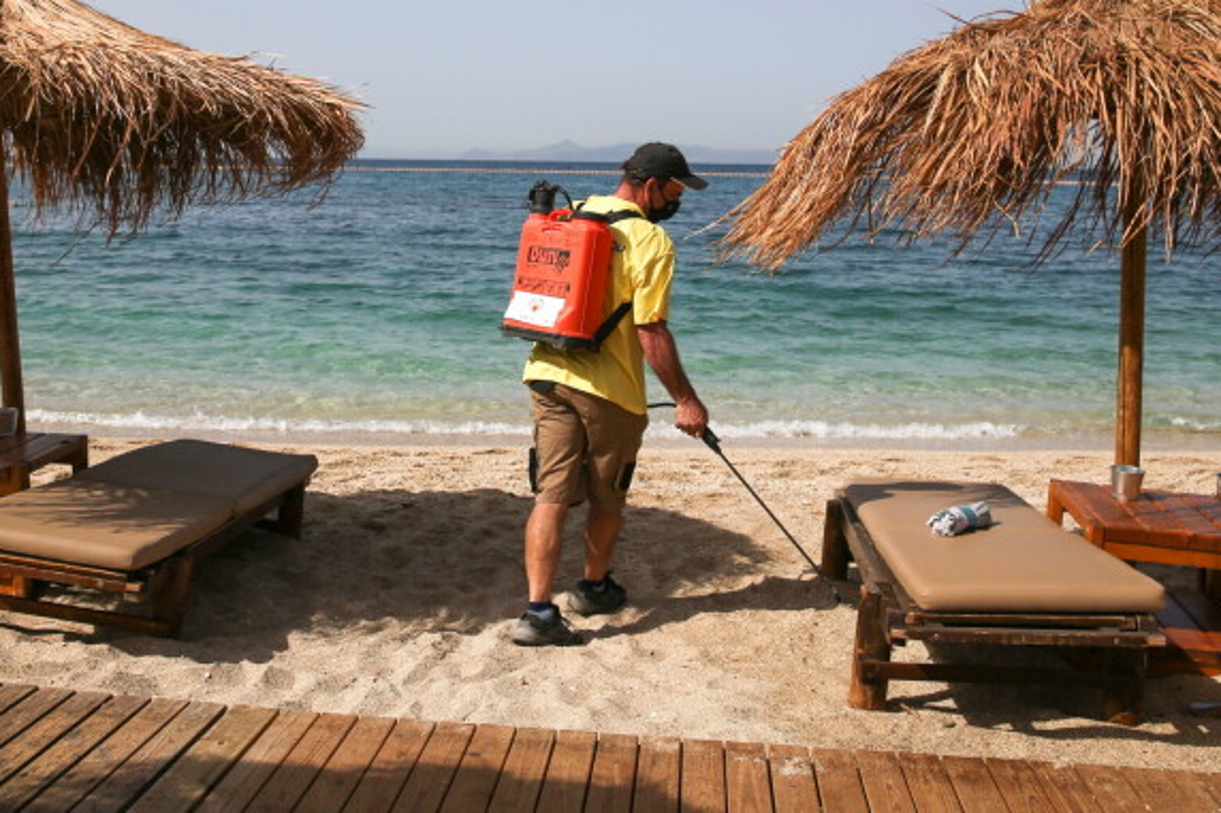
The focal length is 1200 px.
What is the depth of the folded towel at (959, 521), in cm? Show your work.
Edges: (928, 528), (992, 512)
True span ≈ 20.0 cm
Span in pixels = sqrt((992 - 928)^2 + (528 - 512)^2) = 66 px
Distance from the camera = focal length * true span / span in pixels = 1200 * 20.0 / 66 = 363.6 cm
